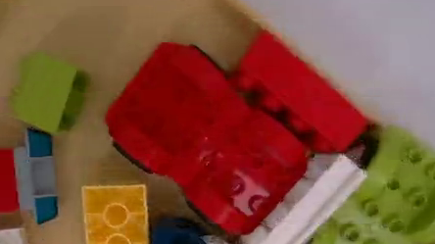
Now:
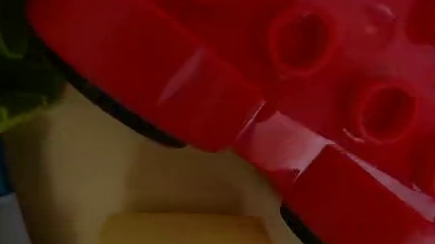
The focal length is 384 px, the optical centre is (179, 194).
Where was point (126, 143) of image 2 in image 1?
[96, 145]
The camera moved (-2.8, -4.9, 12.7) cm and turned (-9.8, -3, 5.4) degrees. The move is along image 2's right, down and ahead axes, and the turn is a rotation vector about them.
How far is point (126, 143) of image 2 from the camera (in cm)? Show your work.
Same point in image 1: (96, 145)
Lens distortion: small
Corrected for the turn = (96, 145) rotated by (9.8, 3, -5.4) degrees = (107, 84)
Parallax in y = 84 - 143 = -59 px
Pixels from centre = 84 - 194 = -110 px
Depth = (focal length · move down - pixels from centre · move ahead) / parallax = (384 · (-4.9) - (-110) · 12.7) / (-59) = (-1881.6 - (-1397)) / (-59) = -484.6 / (-59) = 8.2 cm
